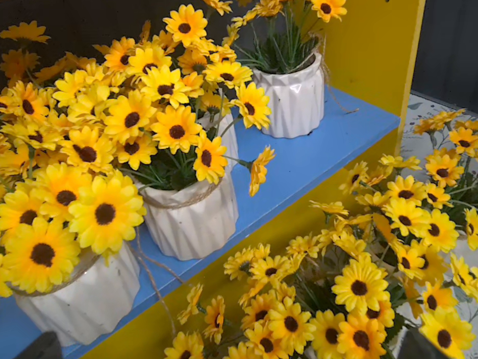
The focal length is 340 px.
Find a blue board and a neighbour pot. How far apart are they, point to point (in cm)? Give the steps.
Blue board: at (311, 156), depth ≈ 39.4 cm
Neighbour pot: at (189, 218), depth ≈ 28.7 cm
Gap across the image ≈ 13.7 cm
Depth gap = 39.4 − 28.7 = 10.7 cm
Total distance = √(gap across the image² + depth gap²) = √(13.7² + 10.7²) = 17.4 cm
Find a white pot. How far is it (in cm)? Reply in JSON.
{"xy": [295, 90], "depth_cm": 39.1}
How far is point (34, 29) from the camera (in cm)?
30.0
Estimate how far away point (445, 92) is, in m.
0.724
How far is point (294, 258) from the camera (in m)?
0.323
